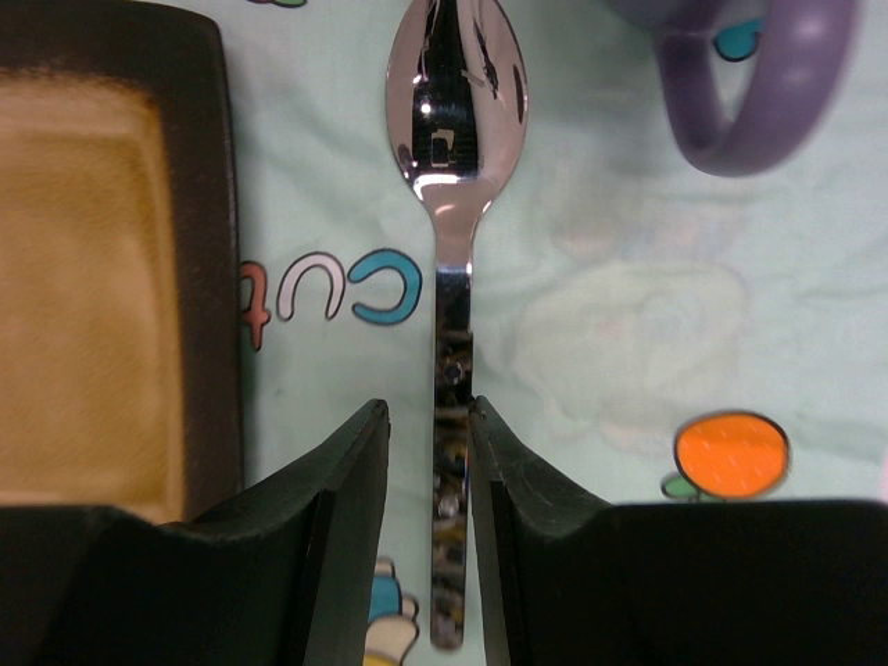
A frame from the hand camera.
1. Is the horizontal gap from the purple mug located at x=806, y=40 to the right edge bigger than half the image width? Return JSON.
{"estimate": "no"}
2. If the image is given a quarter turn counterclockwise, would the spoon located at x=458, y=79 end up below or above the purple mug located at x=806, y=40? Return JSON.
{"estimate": "below"}
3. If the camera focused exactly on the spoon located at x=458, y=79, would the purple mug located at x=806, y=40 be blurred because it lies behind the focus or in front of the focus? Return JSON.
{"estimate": "in front of the focus"}
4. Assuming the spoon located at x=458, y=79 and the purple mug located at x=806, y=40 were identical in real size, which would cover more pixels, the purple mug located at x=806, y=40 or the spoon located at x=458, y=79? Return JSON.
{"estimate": "the purple mug"}
